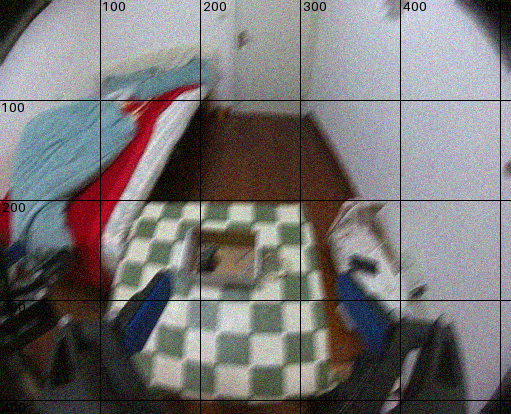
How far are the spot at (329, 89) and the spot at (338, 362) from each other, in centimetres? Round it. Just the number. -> 210
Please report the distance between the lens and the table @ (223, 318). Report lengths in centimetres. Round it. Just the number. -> 42
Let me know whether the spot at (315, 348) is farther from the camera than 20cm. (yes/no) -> Yes.
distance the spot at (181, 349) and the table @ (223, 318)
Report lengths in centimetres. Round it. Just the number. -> 13
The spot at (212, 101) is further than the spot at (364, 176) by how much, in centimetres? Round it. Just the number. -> 90
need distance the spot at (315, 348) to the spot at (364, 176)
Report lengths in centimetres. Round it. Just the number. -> 111
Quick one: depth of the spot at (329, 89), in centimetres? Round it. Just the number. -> 151
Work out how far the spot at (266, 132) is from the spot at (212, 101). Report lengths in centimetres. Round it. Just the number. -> 82
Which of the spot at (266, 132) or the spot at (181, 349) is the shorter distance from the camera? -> spot at (181, 349)
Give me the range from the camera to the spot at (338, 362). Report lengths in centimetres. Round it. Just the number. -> 66
